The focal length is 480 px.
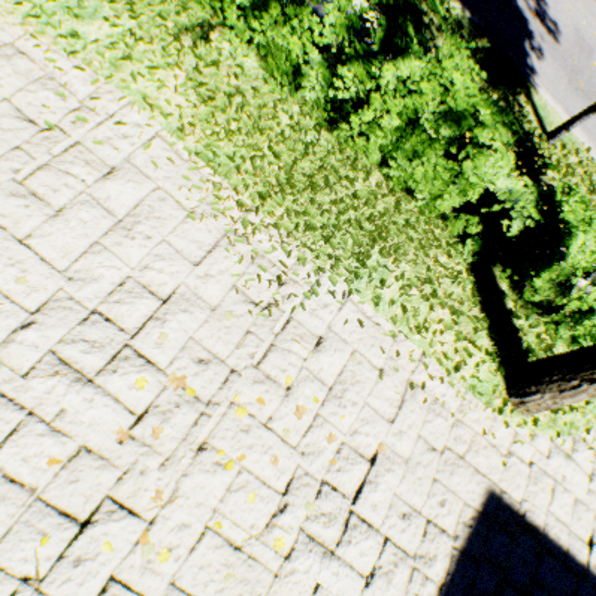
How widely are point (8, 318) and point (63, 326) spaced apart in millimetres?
367

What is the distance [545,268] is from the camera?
5.75 meters

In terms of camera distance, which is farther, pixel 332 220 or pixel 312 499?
pixel 332 220

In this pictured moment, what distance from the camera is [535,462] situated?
5.65m

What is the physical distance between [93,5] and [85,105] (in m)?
1.22

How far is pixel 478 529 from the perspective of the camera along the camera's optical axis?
16.5 ft

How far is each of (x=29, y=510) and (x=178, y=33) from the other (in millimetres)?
4634

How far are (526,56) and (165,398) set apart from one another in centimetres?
893

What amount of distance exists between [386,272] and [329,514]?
262 centimetres

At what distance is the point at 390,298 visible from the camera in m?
5.39

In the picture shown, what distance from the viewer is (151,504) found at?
3834 millimetres

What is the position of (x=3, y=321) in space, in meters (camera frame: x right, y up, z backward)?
(-2.18, -0.17, -3.77)

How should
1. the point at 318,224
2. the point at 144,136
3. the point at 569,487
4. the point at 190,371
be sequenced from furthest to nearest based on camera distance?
the point at 569,487 > the point at 318,224 > the point at 144,136 > the point at 190,371

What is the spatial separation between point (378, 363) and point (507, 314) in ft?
7.51

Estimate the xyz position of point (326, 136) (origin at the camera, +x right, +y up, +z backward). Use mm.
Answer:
(353, 1941, -5646)

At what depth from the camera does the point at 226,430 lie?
166 inches

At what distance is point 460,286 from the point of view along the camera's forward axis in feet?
19.7

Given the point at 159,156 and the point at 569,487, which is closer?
the point at 159,156

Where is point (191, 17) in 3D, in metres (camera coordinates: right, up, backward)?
(-1.16, 3.11, -5.28)

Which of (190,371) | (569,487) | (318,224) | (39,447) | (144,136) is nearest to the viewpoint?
(39,447)

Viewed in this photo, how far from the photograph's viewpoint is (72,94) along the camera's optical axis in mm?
4514

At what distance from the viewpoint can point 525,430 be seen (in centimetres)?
573

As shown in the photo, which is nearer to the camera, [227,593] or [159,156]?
[227,593]
